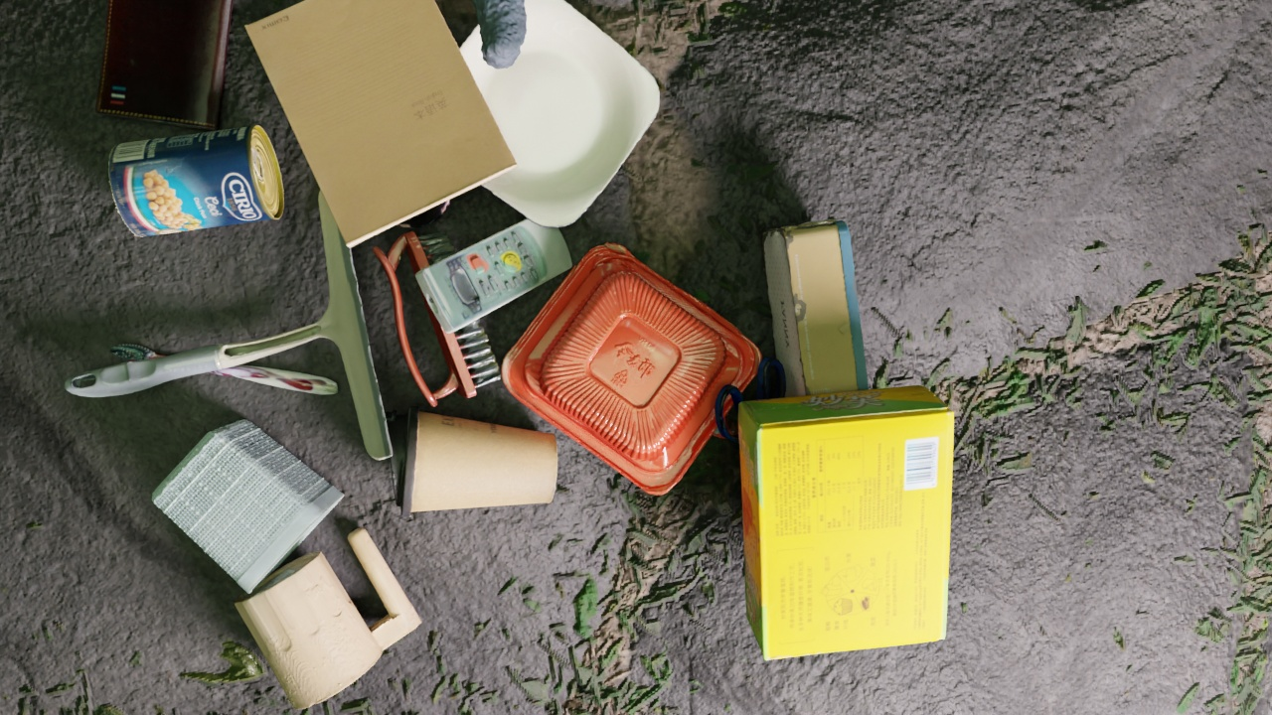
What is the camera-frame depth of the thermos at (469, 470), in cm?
77.5
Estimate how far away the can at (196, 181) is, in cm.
73.0
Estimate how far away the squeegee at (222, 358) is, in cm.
75.1
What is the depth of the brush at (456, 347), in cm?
76.7
